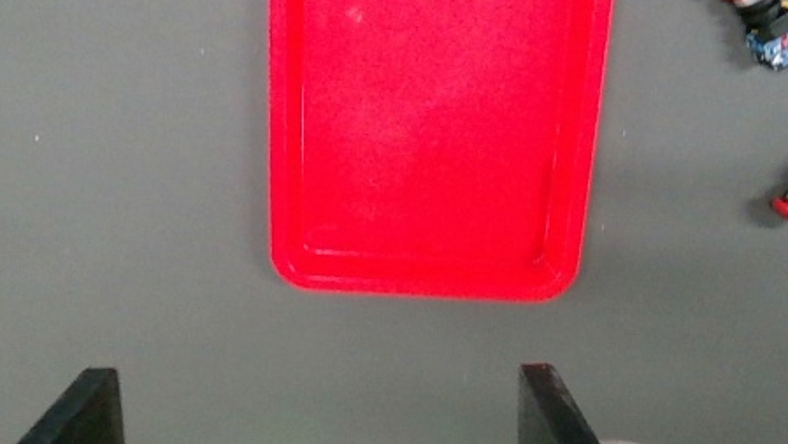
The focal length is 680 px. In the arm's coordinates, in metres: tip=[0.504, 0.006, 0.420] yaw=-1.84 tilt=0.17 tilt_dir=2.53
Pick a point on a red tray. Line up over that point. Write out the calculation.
Red tray: pixel (441, 93)
Going straight down, the gripper lands at: (381, 102)
Gap right in the picture ≈ 0.050 m
Gap up in the picture ≈ 0.007 m
Picture right, in the arm's axes = (cos(yaw), sin(yaw)) = (cos(-1.84), sin(-1.84)) = (-0.266, -0.964)
Picture up, in the arm's axes = (-sin(yaw), cos(yaw)) = (0.964, -0.266)
Move = gap right × picture right + gap up × picture up = 0.050 × (-0.266, -0.964) + 0.007 × (0.964, -0.266) = (-0.007, -0.050) m
New position = tip + move = (0.504, 0.006) + (-0.007, -0.050) = (0.497, -0.044) m
Distance to move = √((-0.007)² + (-0.050)²) = 0.050 m
Lined up already (within 0.02 m)? 0.050 ≥ 0.02, so no
